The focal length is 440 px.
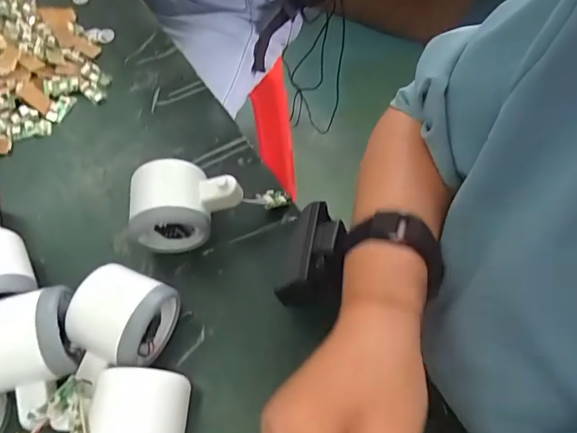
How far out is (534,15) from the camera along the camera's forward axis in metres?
0.248

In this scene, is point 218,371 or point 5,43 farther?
point 5,43

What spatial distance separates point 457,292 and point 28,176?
1.166ft

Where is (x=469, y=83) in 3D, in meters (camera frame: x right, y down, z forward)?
(0.113, -0.084, 0.279)

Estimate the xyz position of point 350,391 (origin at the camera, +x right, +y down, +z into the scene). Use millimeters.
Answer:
(29, 80, 204)

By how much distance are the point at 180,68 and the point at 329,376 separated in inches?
13.42

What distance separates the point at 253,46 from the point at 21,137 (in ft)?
1.295

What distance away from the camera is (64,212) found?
1.220 feet

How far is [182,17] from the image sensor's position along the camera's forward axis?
2.249 feet

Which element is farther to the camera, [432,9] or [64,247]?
[432,9]

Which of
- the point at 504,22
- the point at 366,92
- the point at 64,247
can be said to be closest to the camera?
the point at 504,22

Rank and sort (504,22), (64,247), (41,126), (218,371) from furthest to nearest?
(41,126), (64,247), (218,371), (504,22)

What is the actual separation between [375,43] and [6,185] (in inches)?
48.22

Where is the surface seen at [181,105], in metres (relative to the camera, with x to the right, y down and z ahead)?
(-0.101, -0.105, 0.420)

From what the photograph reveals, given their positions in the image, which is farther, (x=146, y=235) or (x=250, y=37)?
(x=250, y=37)

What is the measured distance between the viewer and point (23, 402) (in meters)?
0.279

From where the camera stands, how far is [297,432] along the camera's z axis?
200mm

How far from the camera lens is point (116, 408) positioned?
256 mm

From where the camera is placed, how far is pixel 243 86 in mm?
745

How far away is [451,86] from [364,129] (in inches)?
41.80

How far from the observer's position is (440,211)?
12.04 inches

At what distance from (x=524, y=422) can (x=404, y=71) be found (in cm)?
128.6

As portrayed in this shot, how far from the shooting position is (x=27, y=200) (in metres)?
0.373
